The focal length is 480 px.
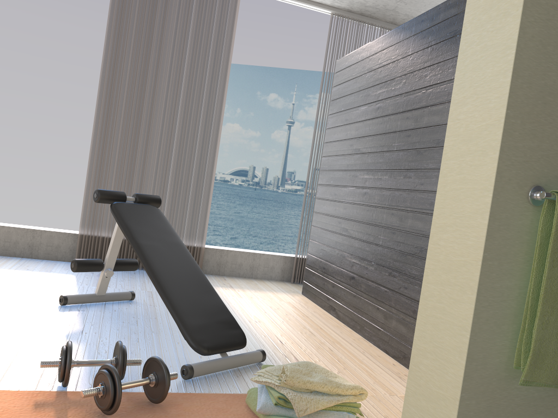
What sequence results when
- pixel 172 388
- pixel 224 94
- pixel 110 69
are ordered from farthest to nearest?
pixel 224 94, pixel 110 69, pixel 172 388

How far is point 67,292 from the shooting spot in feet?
10.8

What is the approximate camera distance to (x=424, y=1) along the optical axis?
14.2 feet

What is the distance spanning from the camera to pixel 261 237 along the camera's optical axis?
34.6m

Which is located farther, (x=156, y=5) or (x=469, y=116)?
(x=156, y=5)

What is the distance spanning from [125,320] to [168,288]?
60cm

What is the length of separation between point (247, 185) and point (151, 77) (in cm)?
3057

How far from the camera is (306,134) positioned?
33.9 metres

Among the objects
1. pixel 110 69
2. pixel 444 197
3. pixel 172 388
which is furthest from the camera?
pixel 110 69

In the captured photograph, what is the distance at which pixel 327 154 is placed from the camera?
4261 millimetres

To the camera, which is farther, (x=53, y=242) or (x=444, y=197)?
(x=53, y=242)

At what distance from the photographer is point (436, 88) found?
282 cm

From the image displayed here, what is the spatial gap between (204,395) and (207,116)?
3.05 meters

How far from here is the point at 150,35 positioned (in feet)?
14.1

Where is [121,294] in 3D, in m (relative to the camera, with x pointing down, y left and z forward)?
(0.57, 1.05, 3.23)

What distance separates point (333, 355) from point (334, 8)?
3.45m

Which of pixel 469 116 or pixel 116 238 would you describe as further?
pixel 116 238

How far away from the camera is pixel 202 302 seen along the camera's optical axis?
2.49m

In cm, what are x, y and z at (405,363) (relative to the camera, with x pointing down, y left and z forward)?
(88, -72, 275)

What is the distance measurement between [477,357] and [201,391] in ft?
4.33

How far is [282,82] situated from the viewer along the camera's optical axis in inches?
1352

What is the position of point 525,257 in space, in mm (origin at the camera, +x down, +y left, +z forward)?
(109, -551, 1083)

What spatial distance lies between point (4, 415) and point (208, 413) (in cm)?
70
